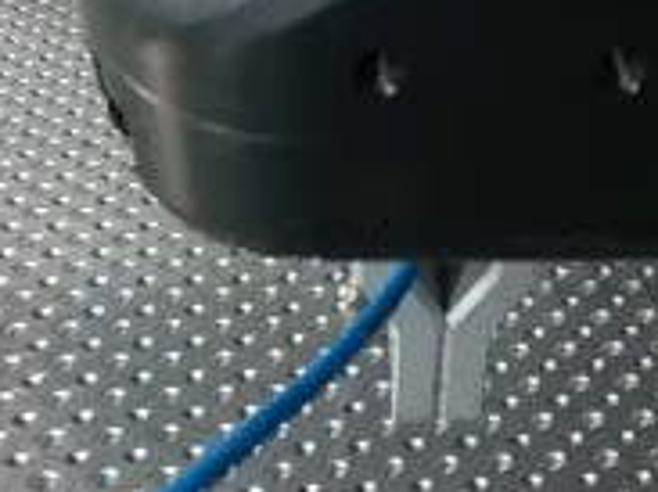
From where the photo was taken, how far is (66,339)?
1.406 ft

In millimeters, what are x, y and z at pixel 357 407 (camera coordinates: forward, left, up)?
(407, -11, -61)

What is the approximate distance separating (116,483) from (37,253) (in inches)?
5.52

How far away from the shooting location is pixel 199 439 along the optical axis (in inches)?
15.27

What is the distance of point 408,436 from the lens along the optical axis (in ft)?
1.293

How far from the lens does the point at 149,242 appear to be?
1.589 ft

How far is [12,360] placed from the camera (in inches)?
16.53

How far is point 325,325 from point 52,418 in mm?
115

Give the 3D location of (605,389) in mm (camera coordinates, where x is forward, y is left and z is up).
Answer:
(420, -108, -56)

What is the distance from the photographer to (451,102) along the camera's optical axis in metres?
0.080

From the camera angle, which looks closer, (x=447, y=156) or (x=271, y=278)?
(x=447, y=156)

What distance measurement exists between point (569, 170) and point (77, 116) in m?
0.509

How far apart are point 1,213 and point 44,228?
0.023 m

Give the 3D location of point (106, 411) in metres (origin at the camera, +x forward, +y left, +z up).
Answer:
(0.397, 0.081, -0.060)

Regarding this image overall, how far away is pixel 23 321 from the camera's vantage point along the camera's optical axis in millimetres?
437

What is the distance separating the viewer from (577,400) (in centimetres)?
41.3

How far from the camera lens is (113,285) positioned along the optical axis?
0.458 m

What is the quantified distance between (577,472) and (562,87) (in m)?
0.326

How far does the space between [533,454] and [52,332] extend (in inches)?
7.60
